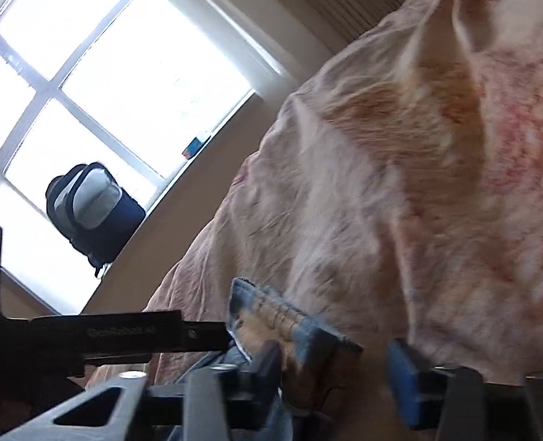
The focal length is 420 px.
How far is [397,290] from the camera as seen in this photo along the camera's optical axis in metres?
0.154

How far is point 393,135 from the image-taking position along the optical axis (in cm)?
23.6

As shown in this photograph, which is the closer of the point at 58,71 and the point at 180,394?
the point at 180,394

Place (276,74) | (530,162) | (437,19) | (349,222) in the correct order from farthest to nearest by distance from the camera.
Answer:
1. (276,74)
2. (437,19)
3. (349,222)
4. (530,162)

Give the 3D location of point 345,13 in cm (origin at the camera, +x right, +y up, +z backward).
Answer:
(22.3, 69.6, -126.2)

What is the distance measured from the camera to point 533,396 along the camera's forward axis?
0.219 ft

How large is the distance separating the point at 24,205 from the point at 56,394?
2291 mm

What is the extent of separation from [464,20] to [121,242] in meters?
1.664

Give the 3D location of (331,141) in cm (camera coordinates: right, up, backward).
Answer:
(3.6, 4.9, -25.4)

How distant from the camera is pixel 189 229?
1.638 m

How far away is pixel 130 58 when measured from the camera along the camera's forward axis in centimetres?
197.5

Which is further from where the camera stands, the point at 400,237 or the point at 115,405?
the point at 400,237

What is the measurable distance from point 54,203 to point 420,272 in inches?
70.39

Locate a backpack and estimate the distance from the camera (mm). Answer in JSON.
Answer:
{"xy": [97, 211], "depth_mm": 1624}

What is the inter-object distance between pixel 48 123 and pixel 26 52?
1.507ft

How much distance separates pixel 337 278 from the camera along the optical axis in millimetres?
183

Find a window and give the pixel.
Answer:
(94,76)

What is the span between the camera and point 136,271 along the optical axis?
5.425 feet

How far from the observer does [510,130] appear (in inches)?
6.59
